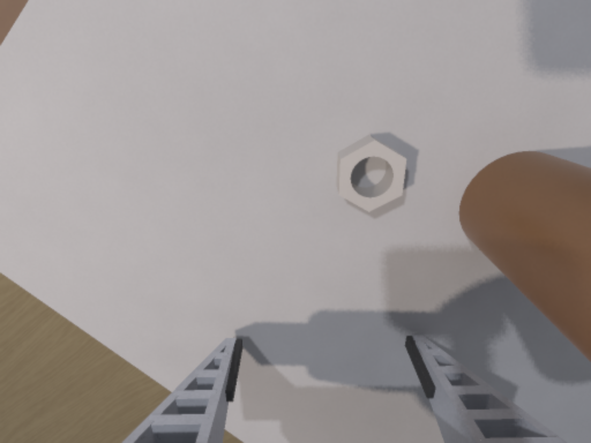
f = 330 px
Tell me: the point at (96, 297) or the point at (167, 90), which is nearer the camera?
The point at (167, 90)
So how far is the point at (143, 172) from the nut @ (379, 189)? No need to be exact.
3 inches
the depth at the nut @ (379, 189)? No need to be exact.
4 inches
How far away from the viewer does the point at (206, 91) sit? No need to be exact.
4 inches
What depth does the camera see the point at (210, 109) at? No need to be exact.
4 inches
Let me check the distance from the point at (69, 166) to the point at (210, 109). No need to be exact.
2 inches
